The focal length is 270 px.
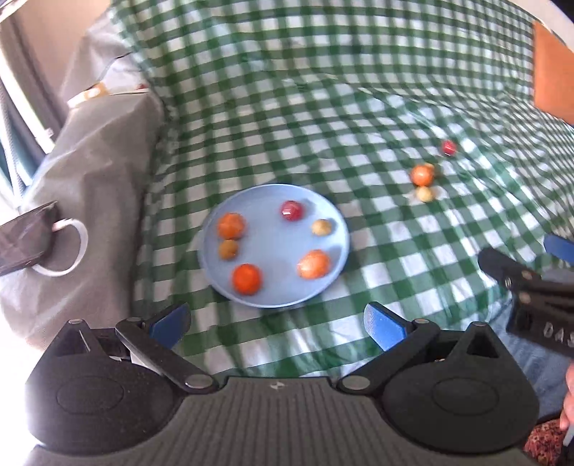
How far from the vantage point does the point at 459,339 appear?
71mm

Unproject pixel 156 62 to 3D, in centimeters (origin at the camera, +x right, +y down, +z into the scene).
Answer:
(-29.3, -42.2, 48.6)

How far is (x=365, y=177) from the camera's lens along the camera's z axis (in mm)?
438

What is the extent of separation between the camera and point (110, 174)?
0.32 m

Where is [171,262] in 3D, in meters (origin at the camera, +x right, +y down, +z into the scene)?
(-0.155, 0.034, 0.361)

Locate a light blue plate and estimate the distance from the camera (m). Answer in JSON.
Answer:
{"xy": [274, 301], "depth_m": 0.317}

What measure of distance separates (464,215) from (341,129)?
0.30 meters

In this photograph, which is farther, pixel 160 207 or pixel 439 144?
pixel 439 144

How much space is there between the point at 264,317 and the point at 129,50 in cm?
65.7

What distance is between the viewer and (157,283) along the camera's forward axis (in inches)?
13.25

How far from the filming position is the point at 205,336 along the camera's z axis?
0.30m

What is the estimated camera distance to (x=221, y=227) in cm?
36.0

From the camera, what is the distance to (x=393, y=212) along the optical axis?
38.8 centimetres

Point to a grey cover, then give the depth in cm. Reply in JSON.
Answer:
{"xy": [100, 172], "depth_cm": 30.0}

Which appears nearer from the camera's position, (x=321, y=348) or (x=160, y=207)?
(x=321, y=348)

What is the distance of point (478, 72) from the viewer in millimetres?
561

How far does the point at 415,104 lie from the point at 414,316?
0.50 m

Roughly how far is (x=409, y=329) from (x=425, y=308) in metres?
0.26

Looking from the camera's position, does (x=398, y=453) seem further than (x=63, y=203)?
No
